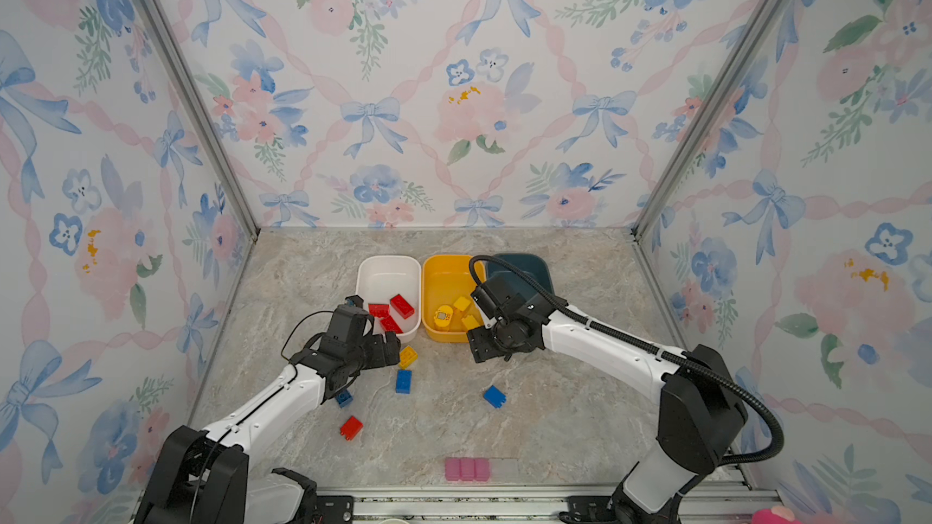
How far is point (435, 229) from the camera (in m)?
1.234
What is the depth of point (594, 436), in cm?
85.1
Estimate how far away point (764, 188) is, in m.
0.820
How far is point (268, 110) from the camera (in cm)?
97.6
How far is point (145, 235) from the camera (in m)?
0.781
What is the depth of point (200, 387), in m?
0.966
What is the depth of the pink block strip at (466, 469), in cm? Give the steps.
Actual span: about 9.1 cm
Opposite edges: (444, 469), (489, 469)
Apparent span = 489 - 444 = 45 px
Focal length: about 400 px
Distance from the camera = focal length * actual span / apparent span = 400 * 9.1 / 45 = 80.9 cm
